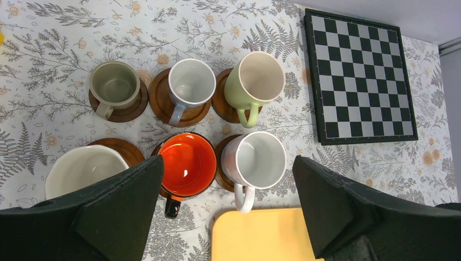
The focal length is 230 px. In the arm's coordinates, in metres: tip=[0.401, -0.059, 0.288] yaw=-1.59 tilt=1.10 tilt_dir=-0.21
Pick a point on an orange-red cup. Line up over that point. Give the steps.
Orange-red cup: at (186, 164)
Spot straight below the gripper: (174, 171)
Error right in the image ≈ 0.020 m
Error up in the image ≈ 0.012 m
Image right, in the arm's axes = (cos(yaw), sin(yaw)) = (cos(-1.59), sin(-1.59)) = (-0.019, -1.000)
Image up, in the arm's axes = (-sin(yaw), cos(yaw)) = (1.000, -0.019)
Move = error right * image right + error up * image up = 0.020 * (-0.019, -1.000) + 0.012 * (1.000, -0.019) = (0.012, -0.020) m
New position = tip + move = (0.401, -0.059) + (0.012, -0.020) = (0.413, -0.079) m
Distance to move = sqrt(0.012^2 + (-0.020)^2) = 0.023 m
Already lined up (within 0.02 m)? 0.023 >= 0.02, so no
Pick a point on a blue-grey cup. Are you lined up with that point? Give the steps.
Blue-grey cup: at (190, 82)
Spot straight below the gripper: (174, 171)
Error right in the image ≈ 0.016 m
Error up in the image ≈ 0.150 m
Image right, in the arm's axes = (cos(yaw), sin(yaw)) = (cos(-1.59), sin(-1.59)) = (-0.019, -1.000)
Image up, in the arm's axes = (-sin(yaw), cos(yaw)) = (1.000, -0.019)
Move = error right * image right + error up * image up = 0.016 * (-0.019, -1.000) + 0.150 * (1.000, -0.019) = (0.150, -0.019) m
New position = tip + move = (0.401, -0.059) + (0.150, -0.019) = (0.551, -0.078) m
Distance to move = sqrt(0.150^2 + (-0.019)^2) = 0.151 m
Lined up (within 0.02 m)? 0.151 >= 0.02, so no
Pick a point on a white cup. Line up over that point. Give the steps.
White cup: at (260, 160)
Spot straight below the gripper: (174, 171)
Error right in the image ≈ 0.155 m
Error up in the image ≈ 0.022 m
Image right, in the arm's axes = (cos(yaw), sin(yaw)) = (cos(-1.59), sin(-1.59)) = (-0.019, -1.000)
Image up, in the arm's axes = (-sin(yaw), cos(yaw)) = (1.000, -0.019)
Move = error right * image right + error up * image up = 0.155 * (-0.019, -1.000) + 0.022 * (1.000, -0.019) = (0.019, -0.155) m
New position = tip + move = (0.401, -0.059) + (0.019, -0.155) = (0.420, -0.214) m
Distance to move = sqrt(0.019^2 + (-0.155)^2) = 0.156 m
Already lined up (within 0.02 m)? 0.156 >= 0.02, so no
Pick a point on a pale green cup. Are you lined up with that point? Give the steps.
Pale green cup: at (258, 79)
Spot straight below the gripper: (174, 171)
Error right in the image ≈ 0.133 m
Error up in the image ≈ 0.165 m
Image right, in the arm's axes = (cos(yaw), sin(yaw)) = (cos(-1.59), sin(-1.59)) = (-0.019, -1.000)
Image up, in the arm's axes = (-sin(yaw), cos(yaw)) = (1.000, -0.019)
Move = error right * image right + error up * image up = 0.133 * (-0.019, -1.000) + 0.165 * (1.000, -0.019) = (0.162, -0.136) m
New position = tip + move = (0.401, -0.059) + (0.162, -0.136) = (0.563, -0.195) m
Distance to move = sqrt(0.162^2 + (-0.136)^2) = 0.212 m
Lined up (within 0.02 m)? 0.212 >= 0.02, so no
